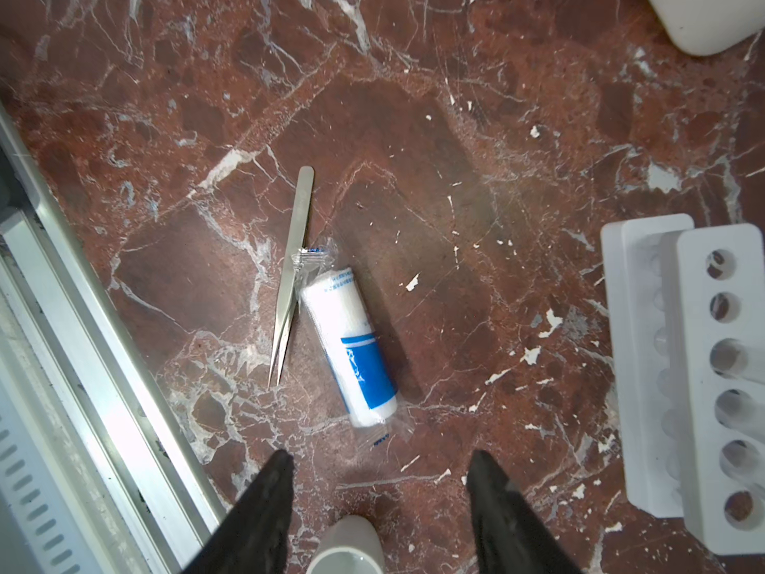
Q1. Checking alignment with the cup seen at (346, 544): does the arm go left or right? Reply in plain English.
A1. Relative to the end effector, the cup seen at (346, 544) falls on the left.

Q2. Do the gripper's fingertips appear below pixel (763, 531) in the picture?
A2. No.

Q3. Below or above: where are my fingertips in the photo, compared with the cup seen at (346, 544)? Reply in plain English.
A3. In the photo, the fingertips are above the cup seen at (346, 544).

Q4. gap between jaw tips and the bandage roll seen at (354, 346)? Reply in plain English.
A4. From the end effector fingertips to the bandage roll seen at (354, 346) it is 9.8 cm.

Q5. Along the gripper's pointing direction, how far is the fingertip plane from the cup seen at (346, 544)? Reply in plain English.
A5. Looking down the gripper's axis, the fingertips are behind the cup seen at (346, 544) by 4.5 cm.

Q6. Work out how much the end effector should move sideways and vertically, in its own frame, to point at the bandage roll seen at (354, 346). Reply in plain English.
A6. The sideways and vertical offset from the gripper's axis to the bandage roll seen at (354, 346) is 1.0 cm left and 3.5 cm down.

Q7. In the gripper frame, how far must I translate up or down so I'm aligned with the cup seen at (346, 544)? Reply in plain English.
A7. In the gripper's frame, the cup seen at (346, 544) sits relative to its pointing line, up or down, at 12.5 cm down.

